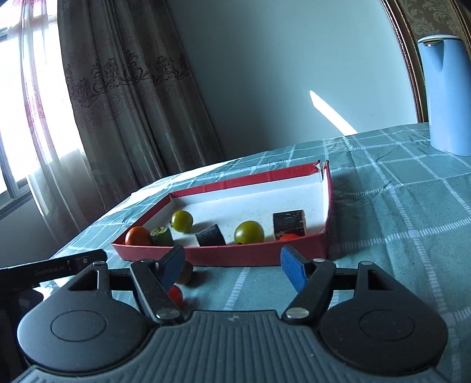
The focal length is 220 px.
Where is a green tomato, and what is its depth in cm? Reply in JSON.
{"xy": [249, 232], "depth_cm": 23.0}
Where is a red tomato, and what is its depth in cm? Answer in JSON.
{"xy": [287, 238], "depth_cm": 20.1}
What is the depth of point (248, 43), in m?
0.99
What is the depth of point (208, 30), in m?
1.06
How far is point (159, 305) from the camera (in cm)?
6.0
